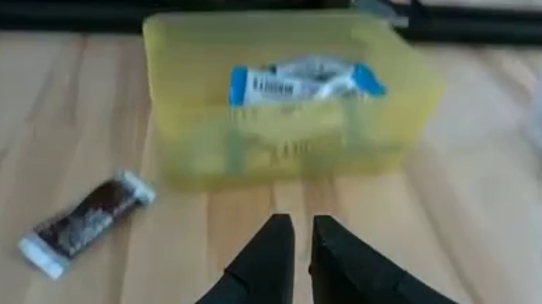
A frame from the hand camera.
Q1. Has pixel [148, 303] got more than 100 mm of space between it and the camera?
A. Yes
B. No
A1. A

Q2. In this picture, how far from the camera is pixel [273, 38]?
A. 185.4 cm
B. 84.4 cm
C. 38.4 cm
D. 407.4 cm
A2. C

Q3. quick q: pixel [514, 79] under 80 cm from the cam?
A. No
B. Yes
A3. B

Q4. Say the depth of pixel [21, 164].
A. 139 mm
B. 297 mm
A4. B

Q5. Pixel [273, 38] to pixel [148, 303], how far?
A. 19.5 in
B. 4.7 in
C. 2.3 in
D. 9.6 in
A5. D

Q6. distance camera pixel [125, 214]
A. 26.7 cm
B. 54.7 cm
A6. A

